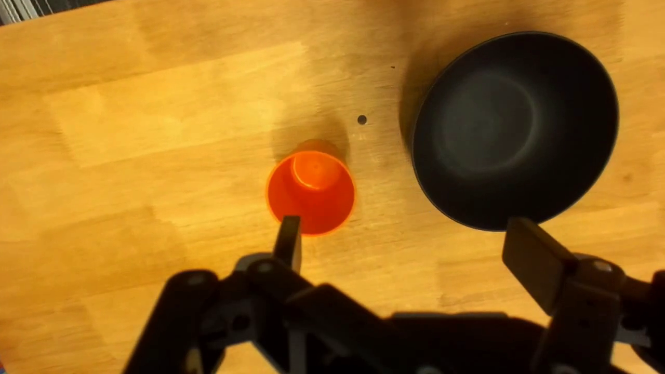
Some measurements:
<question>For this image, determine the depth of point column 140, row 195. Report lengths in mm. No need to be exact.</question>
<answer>412mm</answer>
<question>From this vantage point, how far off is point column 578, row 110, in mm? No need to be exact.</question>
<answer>340mm</answer>
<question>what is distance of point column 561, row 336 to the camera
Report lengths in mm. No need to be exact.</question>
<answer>78mm</answer>
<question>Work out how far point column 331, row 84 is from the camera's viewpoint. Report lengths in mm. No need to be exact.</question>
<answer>368mm</answer>
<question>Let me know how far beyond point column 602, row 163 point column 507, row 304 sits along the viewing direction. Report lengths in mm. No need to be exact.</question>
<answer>125mm</answer>
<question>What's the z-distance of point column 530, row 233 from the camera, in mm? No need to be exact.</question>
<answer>141mm</answer>
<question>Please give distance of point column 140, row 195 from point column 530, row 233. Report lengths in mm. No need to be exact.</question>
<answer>391mm</answer>
